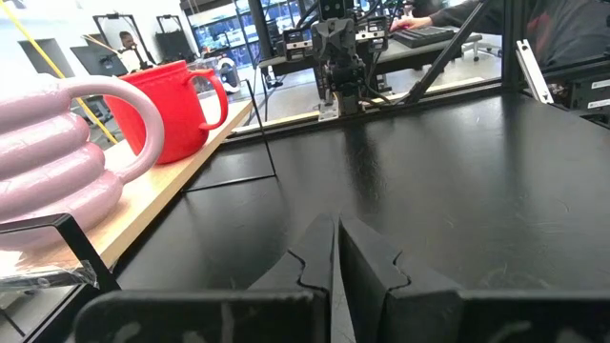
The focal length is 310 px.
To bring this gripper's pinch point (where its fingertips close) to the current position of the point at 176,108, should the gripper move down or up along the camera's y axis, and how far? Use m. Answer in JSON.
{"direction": "up", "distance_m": 0.084}

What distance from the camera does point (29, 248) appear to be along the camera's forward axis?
0.646 ft

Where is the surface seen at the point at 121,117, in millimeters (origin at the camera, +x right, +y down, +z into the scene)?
(-173, -53, 284)

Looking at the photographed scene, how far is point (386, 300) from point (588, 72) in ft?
2.870

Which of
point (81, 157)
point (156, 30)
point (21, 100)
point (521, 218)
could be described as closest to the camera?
point (21, 100)

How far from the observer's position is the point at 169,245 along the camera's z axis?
461 mm

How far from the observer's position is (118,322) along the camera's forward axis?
3.6 centimetres

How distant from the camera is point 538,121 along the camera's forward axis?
0.517 meters

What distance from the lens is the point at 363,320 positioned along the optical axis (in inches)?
3.06

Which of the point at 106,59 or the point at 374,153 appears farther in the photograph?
the point at 106,59

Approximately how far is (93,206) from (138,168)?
0.050m

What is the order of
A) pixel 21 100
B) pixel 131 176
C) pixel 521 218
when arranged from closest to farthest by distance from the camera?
pixel 21 100, pixel 131 176, pixel 521 218

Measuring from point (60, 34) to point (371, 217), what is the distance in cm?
580.1

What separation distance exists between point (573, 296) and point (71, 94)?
28.0cm

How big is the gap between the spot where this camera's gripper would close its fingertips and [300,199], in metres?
0.376

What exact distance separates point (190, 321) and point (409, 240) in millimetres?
340

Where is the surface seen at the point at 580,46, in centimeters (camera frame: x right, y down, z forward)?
(63.8, -30.0, 71.3)

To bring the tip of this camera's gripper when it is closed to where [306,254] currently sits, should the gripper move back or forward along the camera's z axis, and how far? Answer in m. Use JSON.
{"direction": "back", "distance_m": 0.037}

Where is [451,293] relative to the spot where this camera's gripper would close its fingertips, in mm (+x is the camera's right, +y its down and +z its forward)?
(9, -4, -70)

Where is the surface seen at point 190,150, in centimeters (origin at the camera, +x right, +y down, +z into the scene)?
(-12.4, -2.6, 32.4)

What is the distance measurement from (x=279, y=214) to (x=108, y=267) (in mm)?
275

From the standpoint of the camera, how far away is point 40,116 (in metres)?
0.194

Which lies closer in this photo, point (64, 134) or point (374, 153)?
point (64, 134)

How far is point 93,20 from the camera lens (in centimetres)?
451.1

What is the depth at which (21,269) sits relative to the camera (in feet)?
0.640

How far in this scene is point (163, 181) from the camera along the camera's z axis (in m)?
0.283

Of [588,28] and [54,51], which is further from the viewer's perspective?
[54,51]
